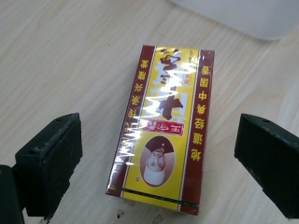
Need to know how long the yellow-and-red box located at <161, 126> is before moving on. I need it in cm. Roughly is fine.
12 cm
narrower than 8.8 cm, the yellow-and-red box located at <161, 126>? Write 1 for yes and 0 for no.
1
